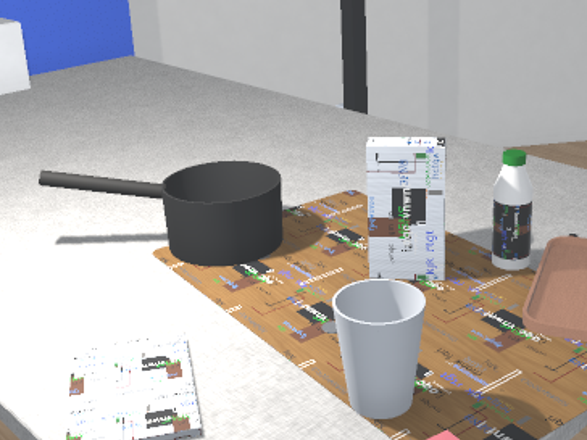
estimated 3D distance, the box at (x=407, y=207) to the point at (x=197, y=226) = 28.8 centimeters.
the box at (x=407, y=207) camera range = 107.9 centimeters.
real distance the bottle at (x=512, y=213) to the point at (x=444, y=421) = 35.0 centimeters.
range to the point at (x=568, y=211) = 129.3 centimeters.
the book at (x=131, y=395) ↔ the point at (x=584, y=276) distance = 58.4 centimeters.
